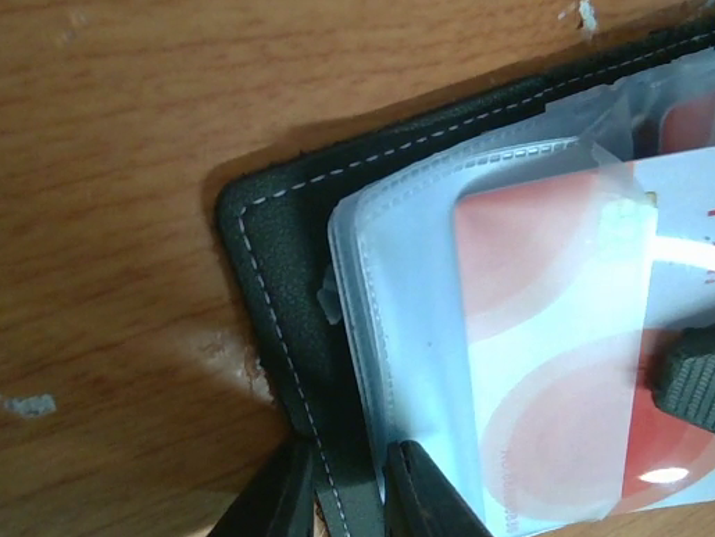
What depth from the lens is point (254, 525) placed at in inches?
2.50

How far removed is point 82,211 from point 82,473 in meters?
0.039

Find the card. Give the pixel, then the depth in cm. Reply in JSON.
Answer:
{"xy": [553, 318], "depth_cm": 9.1}

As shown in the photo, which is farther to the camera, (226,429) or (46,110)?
(226,429)

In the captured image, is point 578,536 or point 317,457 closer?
point 317,457

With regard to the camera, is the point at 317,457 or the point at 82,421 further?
the point at 317,457

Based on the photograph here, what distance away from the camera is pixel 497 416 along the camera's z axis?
0.097 m

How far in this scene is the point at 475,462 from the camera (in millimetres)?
101

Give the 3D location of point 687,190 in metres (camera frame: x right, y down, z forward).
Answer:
(0.051, -0.012, 0.085)

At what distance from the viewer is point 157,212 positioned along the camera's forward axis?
0.229ft

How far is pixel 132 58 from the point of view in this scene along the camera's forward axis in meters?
0.063

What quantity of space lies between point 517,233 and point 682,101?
4.5 cm

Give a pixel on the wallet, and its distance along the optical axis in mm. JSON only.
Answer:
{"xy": [264, 239], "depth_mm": 76}

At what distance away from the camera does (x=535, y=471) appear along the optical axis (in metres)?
0.106

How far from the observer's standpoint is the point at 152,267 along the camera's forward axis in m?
0.072

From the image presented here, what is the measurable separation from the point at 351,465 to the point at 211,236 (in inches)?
1.95

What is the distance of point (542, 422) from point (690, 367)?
0.026 m

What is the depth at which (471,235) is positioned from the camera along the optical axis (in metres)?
0.079

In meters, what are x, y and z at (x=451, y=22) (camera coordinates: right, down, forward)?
(0.014, -0.037, 0.082)

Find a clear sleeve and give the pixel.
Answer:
(379, 261)
